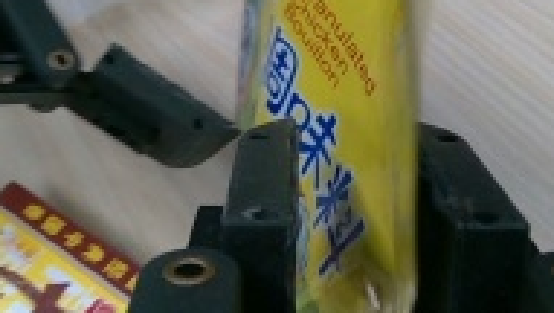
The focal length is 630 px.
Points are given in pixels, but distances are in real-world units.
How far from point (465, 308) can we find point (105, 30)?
0.28 meters

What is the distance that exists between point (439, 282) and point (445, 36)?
0.750ft

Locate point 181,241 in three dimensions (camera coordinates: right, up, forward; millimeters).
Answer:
(-37, -33, 244)

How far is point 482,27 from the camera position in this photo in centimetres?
28.9

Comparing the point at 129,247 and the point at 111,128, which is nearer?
the point at 111,128

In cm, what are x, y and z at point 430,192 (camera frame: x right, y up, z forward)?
(2.0, -0.5, 8.3)

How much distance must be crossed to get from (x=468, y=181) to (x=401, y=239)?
12 mm

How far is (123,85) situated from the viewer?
15.3 centimetres

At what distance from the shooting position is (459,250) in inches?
2.91

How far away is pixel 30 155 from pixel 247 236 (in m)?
0.23

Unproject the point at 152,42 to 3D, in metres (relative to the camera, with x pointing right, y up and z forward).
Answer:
(-0.062, 0.057, 0.312)

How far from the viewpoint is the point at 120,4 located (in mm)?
332

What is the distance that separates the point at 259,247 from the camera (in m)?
0.07

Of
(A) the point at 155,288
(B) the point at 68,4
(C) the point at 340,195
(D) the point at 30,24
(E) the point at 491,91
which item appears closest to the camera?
(A) the point at 155,288

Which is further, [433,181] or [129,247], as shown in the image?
[129,247]

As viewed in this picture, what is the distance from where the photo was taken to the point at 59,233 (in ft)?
0.74

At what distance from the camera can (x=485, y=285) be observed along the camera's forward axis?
0.07m

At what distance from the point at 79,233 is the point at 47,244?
0.01 m

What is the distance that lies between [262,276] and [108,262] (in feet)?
0.51

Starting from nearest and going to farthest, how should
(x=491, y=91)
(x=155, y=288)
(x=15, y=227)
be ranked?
(x=155, y=288) < (x=15, y=227) < (x=491, y=91)

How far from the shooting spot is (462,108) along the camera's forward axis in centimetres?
26.3

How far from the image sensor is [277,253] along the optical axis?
0.237ft

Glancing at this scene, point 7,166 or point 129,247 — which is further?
point 7,166
